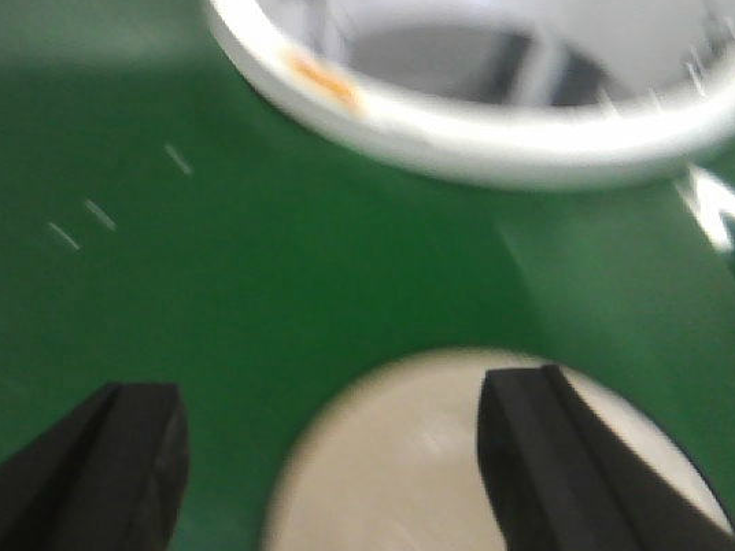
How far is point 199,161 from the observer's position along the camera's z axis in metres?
0.51

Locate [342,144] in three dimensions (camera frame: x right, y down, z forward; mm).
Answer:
(-20, -104, 534)

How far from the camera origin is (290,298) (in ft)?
1.44

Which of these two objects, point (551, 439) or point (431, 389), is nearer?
point (551, 439)

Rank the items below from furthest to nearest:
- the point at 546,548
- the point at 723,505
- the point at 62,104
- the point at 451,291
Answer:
the point at 62,104 → the point at 451,291 → the point at 723,505 → the point at 546,548

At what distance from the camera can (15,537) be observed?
73 millimetres

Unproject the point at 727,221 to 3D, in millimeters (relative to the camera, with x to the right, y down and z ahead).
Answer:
(270, -41, 528)

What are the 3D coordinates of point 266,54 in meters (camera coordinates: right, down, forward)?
(-0.081, -0.178, 0.536)

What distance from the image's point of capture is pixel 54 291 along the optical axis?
421 millimetres

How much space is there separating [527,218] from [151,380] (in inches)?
11.34

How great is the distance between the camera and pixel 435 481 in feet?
1.16

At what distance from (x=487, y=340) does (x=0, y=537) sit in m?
0.38

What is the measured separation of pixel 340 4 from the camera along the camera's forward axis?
950 millimetres

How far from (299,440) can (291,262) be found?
128 millimetres

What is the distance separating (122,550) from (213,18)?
577 millimetres

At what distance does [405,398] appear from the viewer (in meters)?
0.36

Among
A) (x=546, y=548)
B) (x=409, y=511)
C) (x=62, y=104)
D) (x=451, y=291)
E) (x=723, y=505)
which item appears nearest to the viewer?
(x=546, y=548)

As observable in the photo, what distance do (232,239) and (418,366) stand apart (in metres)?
0.17

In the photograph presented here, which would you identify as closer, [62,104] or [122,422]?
[122,422]

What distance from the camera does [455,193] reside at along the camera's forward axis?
514 millimetres

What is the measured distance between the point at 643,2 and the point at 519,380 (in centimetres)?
91.4

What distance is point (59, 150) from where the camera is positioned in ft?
1.63

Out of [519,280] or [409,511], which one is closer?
[409,511]
